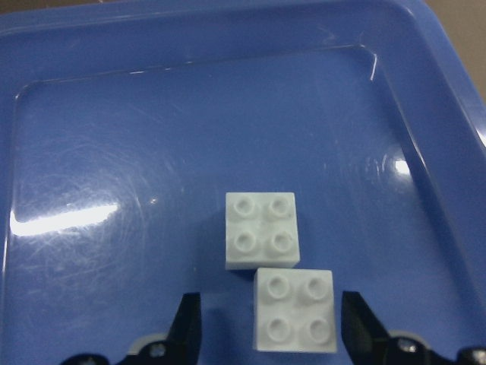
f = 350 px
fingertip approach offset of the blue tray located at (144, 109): 0.053 m
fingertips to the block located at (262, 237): 0.004 m to the left, 0.033 m up, 0.001 m forward
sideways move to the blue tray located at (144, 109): 0.069 m to the left
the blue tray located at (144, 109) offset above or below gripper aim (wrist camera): 0.094 m up
